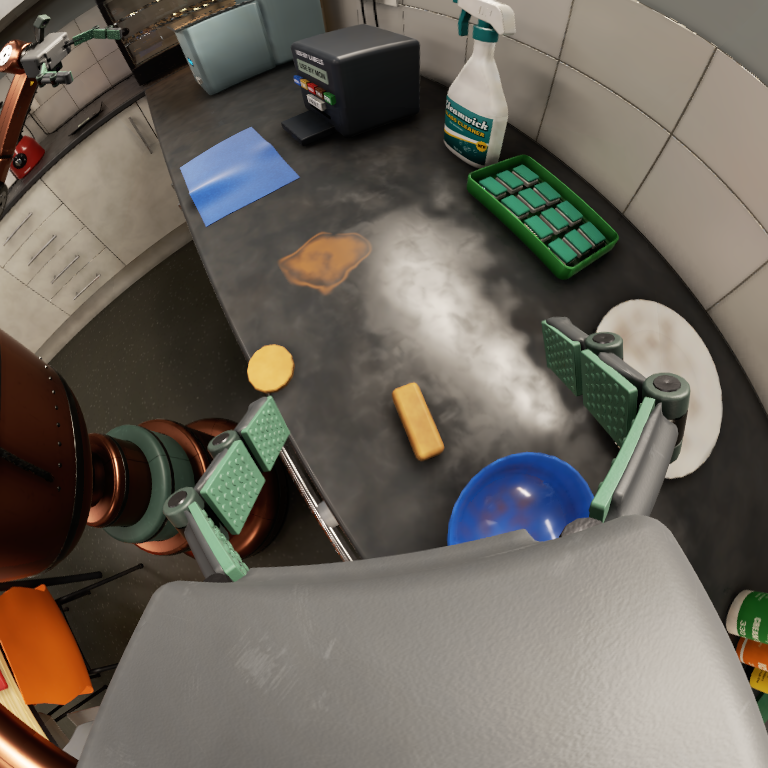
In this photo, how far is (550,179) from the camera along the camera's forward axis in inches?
16.93

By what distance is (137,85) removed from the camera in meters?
0.813

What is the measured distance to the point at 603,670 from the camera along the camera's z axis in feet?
0.073

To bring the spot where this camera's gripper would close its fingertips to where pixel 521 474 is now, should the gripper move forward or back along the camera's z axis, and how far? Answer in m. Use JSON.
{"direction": "forward", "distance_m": 0.140}

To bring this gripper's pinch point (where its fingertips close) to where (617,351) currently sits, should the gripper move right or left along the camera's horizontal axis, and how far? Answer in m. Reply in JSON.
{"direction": "right", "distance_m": 0.075}

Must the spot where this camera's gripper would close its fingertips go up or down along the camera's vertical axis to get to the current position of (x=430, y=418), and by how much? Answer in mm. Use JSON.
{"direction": "down", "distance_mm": 34}

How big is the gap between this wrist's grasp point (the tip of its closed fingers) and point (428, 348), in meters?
0.215

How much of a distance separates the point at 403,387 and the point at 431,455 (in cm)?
7.1

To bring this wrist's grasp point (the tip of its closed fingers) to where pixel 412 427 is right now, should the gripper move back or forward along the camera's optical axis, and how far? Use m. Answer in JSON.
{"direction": "forward", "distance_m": 0.159}

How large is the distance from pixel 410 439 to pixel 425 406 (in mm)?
35

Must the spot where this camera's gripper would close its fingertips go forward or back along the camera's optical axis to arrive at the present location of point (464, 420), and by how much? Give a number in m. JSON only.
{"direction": "forward", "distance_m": 0.183}

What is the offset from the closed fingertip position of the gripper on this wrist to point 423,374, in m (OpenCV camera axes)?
(0.030, -0.008, 0.200)

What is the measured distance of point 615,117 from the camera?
0.323 meters

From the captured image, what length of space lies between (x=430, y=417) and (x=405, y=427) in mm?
26

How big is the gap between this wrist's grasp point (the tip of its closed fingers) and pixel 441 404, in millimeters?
196

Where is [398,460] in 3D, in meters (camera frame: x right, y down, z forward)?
(0.014, 0.076, 0.344)

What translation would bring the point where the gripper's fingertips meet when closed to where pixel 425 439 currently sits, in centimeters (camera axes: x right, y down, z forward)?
(2.8, 5.3, 15.5)

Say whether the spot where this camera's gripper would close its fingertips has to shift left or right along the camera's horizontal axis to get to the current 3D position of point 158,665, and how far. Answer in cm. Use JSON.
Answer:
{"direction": "left", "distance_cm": 4.6}

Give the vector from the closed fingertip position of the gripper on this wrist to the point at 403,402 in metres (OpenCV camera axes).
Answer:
(0.007, 0.019, 0.167)

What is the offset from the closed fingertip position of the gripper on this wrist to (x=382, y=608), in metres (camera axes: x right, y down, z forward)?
(-0.011, 0.031, -0.131)
